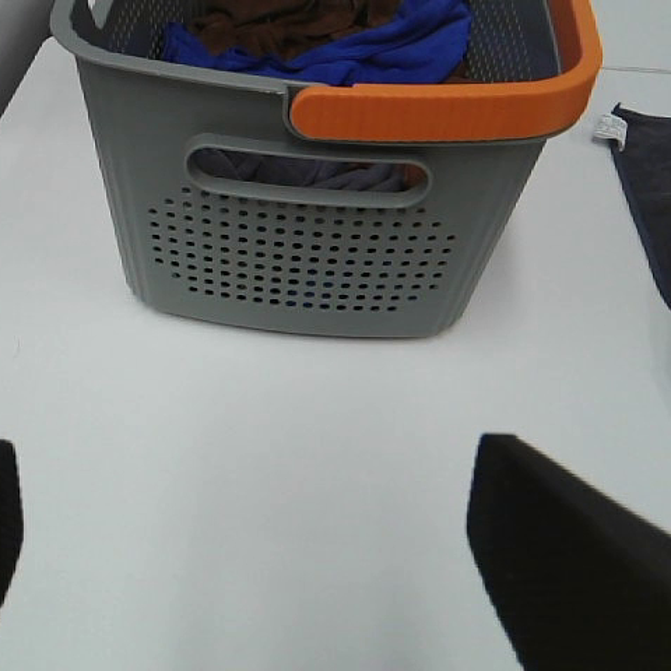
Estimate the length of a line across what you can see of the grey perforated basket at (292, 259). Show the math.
Real span ≈ 23.5 cm
Opposite edges: (90, 120), (479, 274)
Span in the image = √((479 - 90)² + (274 - 120)²) = 418 px
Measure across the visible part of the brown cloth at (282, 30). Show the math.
Real span ≈ 14.4 cm
Opposite edges: (190, 30), (359, 30)
Span in the image = 359 - 190 = 169 px
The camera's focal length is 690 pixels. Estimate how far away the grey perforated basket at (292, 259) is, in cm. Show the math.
Distance from the camera = focal length × real span / span in the image = 690 × 23.5 / 418 = 38.8 cm
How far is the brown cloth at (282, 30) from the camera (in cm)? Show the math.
Distance from the camera = focal length × real span / span in the image = 690 × 14.4 / 169 = 58.8 cm
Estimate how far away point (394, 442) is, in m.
0.406
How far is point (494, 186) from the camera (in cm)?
34.7
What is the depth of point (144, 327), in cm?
45.9
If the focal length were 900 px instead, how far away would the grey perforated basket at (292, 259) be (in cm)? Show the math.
Distance from the camera = focal length × real span / span in the image = 900 × 23.5 / 418 = 50.6 cm
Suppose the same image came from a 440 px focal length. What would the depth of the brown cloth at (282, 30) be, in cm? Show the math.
Distance from the camera = focal length × real span / span in the image = 440 × 14.4 / 169 = 37.5 cm
